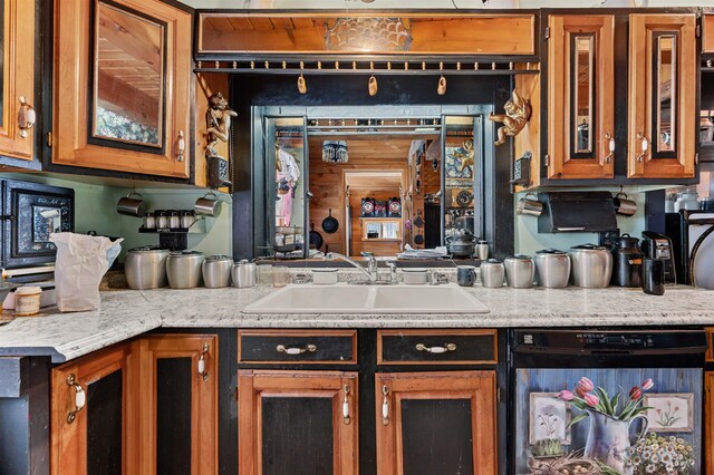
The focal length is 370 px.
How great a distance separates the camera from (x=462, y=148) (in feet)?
6.95

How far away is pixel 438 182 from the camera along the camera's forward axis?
7.06ft

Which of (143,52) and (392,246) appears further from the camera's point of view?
(392,246)

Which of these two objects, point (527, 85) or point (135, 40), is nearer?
point (135, 40)

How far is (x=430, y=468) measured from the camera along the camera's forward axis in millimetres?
1260

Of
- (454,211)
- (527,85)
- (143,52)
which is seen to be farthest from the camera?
(454,211)

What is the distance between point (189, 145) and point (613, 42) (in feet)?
6.35

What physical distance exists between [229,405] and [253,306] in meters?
0.36

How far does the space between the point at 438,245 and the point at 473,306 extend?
2.46 ft

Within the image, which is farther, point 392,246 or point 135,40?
point 392,246

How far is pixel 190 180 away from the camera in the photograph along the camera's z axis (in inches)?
65.9

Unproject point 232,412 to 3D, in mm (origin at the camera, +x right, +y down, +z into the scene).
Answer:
(-446, 626, 1311)

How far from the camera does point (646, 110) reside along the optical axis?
1.62 meters

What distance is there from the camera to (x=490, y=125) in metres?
2.04

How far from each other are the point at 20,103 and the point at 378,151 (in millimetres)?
1582

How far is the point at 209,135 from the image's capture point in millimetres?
1783

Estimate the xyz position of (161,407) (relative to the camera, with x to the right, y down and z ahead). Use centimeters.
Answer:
(-70, 61, 131)

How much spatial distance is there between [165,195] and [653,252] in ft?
8.38

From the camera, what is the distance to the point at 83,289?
1.35m

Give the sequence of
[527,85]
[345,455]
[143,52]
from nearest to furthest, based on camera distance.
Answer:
[345,455], [143,52], [527,85]

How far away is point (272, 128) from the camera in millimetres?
2145

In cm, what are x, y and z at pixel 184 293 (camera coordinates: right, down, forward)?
(-79, 26, 168)

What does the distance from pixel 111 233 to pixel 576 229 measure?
8.08 feet
